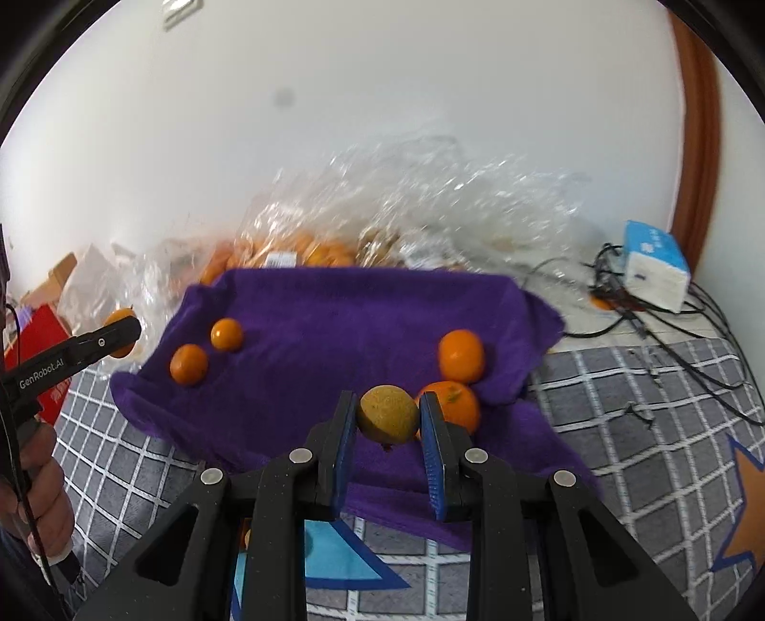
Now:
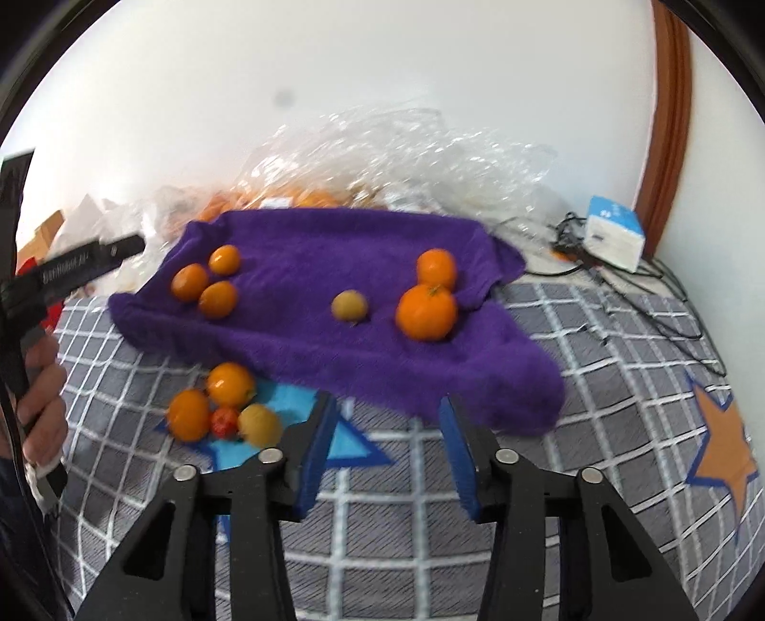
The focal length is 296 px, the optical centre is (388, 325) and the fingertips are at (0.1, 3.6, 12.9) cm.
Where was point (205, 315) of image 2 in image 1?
[205, 404]
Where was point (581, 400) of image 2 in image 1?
[617, 502]
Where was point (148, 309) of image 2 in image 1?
[146, 396]
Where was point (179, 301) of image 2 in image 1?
[178, 386]
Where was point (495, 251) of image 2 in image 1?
[530, 319]
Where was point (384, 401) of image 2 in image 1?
[398, 526]
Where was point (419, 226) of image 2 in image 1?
[441, 286]
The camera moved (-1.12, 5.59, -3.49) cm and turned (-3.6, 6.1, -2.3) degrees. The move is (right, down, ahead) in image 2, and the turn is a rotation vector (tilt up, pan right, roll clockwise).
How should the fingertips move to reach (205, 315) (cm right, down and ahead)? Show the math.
Match in image 1: (205, 404)
Lens distortion: too large to triangulate
Estimated depth ≈ 22.9 cm
Right of the camera ≈ -16.5 cm
Down from the camera ≈ -0.9 cm
From the fingertips = (right, down, depth) − fingertips = (-16.5, -0.9, 22.9) − (0.1, 3.6, 12.9) = (-16.6, -4.5, 10.0) cm
Between the fingers? no
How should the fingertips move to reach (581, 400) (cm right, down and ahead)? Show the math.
Match in image 1: (617, 502)
Lens distortion: too large to triangulate
Estimated depth ≈ 17.5 cm
Right of the camera ≈ 13.9 cm
Down from the camera ≈ 5.4 cm
From the fingertips = (right, down, depth) − fingertips = (13.9, 5.4, 17.5) − (0.1, 3.6, 12.9) = (13.8, 1.8, 4.6) cm
Between the fingers? no
